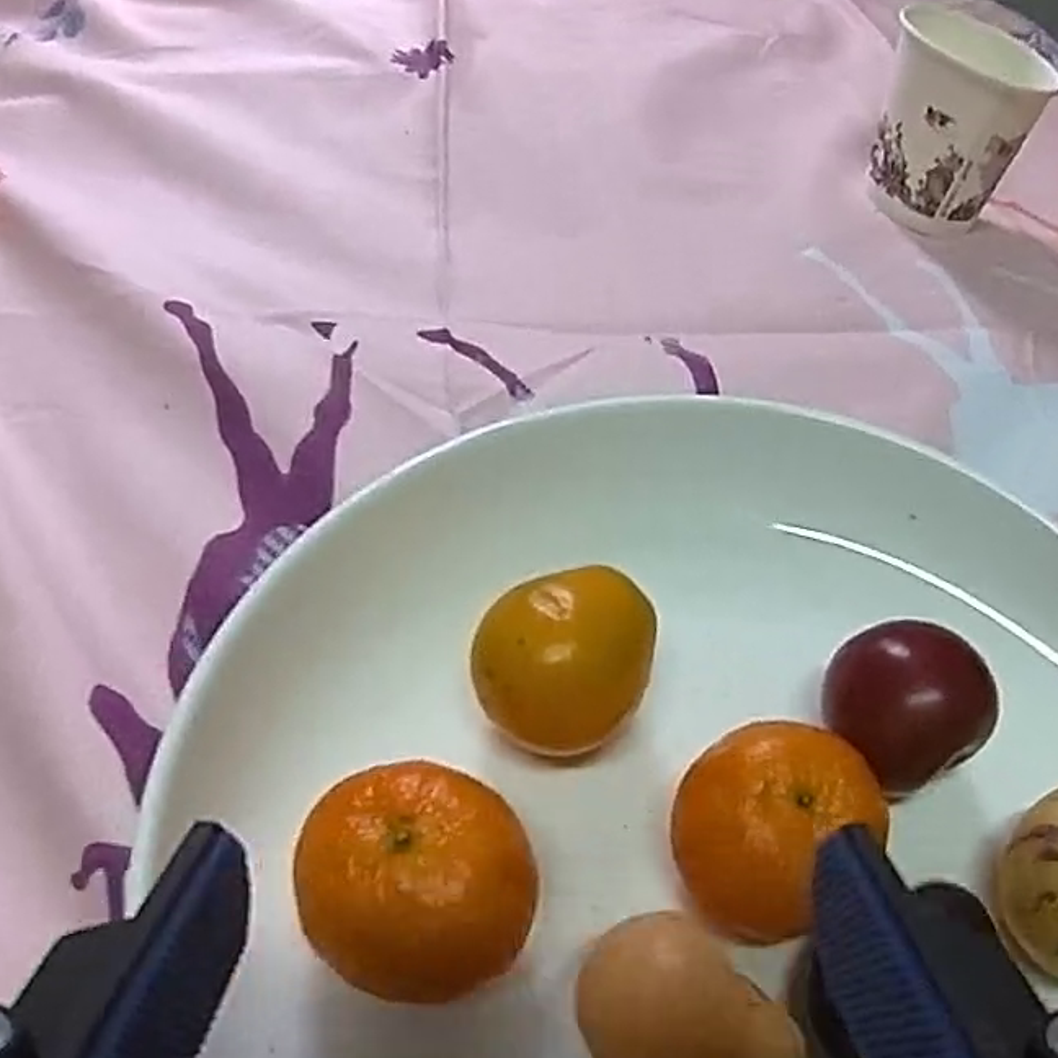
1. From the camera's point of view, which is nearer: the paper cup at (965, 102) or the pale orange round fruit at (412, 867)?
pale orange round fruit
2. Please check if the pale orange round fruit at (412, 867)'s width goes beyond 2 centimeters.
yep
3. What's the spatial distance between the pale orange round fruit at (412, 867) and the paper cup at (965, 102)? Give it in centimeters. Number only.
34.3
